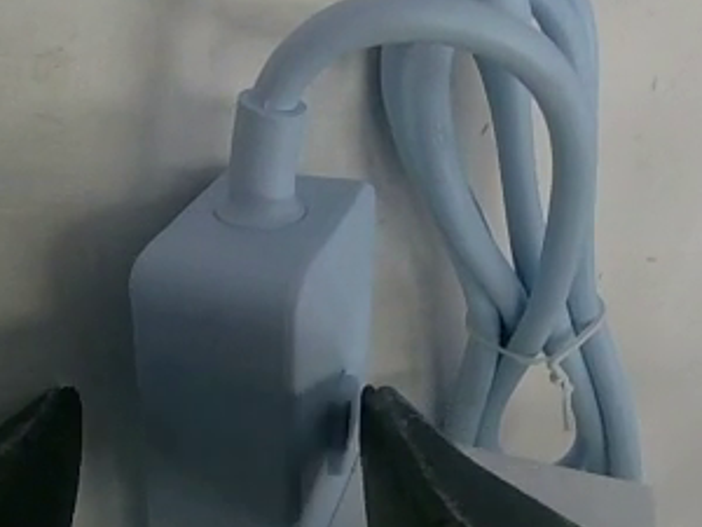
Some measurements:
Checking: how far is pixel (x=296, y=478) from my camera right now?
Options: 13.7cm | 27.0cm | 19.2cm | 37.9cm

13.7cm

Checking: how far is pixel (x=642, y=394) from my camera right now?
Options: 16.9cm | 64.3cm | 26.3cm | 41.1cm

41.1cm

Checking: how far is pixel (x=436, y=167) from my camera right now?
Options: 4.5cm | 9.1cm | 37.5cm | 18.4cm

18.4cm

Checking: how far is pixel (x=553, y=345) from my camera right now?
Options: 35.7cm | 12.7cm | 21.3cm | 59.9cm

21.3cm

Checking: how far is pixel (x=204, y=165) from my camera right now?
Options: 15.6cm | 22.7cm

15.6cm

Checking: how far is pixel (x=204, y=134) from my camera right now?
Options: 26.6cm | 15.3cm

15.3cm

